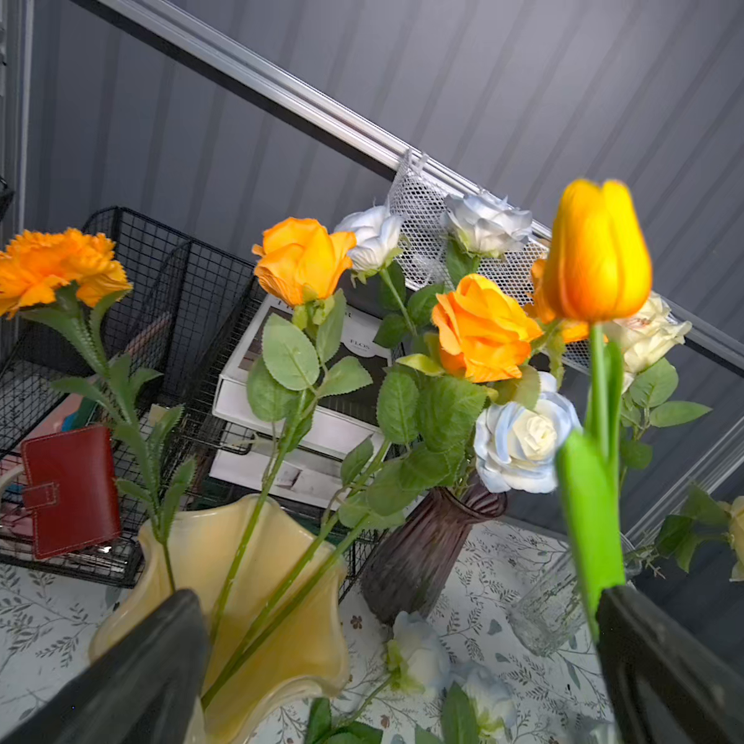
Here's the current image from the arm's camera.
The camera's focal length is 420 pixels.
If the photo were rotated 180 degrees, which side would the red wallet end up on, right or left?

right

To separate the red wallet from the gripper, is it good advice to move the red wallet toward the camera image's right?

no

